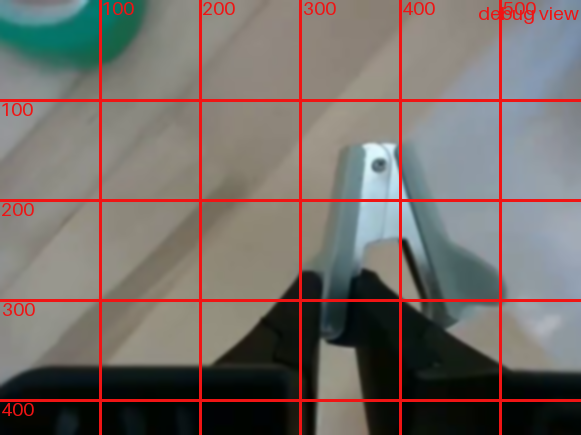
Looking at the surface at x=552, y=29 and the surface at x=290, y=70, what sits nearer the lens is the surface at x=290, y=70.
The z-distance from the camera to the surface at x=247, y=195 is 170 millimeters.
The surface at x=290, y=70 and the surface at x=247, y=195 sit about 57 millimeters from each other.
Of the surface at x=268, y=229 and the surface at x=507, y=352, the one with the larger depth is the surface at x=507, y=352.
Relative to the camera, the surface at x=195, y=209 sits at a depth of 165 millimeters.
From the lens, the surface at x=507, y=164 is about 196 millimeters away.
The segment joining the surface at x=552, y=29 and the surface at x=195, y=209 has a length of 197 millimeters.
